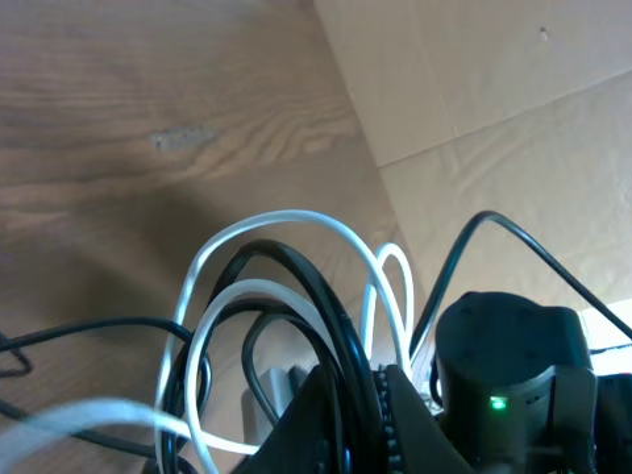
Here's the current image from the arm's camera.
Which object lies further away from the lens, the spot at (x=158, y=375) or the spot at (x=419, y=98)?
the spot at (x=419, y=98)
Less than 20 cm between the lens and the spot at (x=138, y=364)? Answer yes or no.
no
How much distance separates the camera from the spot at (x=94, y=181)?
roughly 33.8 cm
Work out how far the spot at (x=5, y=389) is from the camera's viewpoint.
roughly 25.6 cm
